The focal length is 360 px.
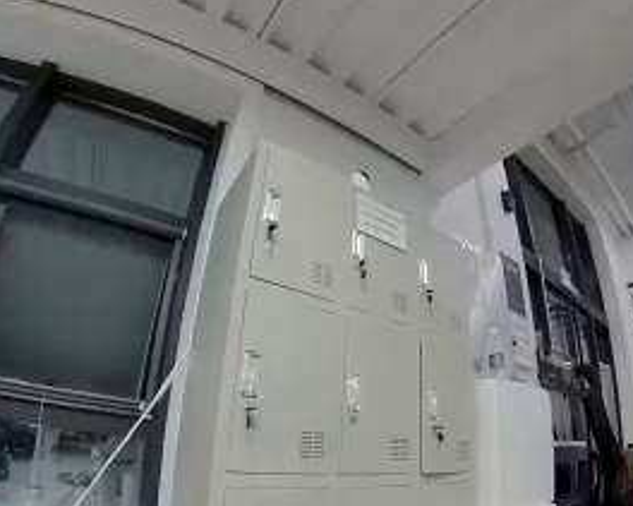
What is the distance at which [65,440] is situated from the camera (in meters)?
1.091

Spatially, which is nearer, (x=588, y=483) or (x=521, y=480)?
(x=521, y=480)

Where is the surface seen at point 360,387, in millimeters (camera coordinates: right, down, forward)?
(119, 355, 910)

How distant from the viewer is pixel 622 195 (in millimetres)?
5223

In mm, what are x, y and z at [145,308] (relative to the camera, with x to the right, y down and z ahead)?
(-750, 219, 1487)

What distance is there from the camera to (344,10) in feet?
5.646

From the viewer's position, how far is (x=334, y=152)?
6.610ft

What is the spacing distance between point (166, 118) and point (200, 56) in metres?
0.384

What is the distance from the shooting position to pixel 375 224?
1.207 m

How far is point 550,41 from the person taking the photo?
1.632 metres

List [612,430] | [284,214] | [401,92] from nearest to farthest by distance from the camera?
[284,214] < [612,430] < [401,92]

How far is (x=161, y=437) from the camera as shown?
1170mm

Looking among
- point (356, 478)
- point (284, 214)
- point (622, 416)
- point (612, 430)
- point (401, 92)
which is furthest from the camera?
point (622, 416)

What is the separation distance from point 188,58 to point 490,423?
2.076 metres

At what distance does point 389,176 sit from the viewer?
220.1cm

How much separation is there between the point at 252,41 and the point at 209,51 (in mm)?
251

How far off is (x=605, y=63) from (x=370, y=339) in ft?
5.840

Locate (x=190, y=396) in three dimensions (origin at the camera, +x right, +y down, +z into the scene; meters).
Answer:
(-0.369, 0.405, 0.955)

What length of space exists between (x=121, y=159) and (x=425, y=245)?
1535mm

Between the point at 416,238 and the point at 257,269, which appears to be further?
the point at 416,238

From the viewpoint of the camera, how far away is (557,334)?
3.496 meters

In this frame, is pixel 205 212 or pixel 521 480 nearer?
pixel 521 480

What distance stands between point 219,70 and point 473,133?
1.444 m
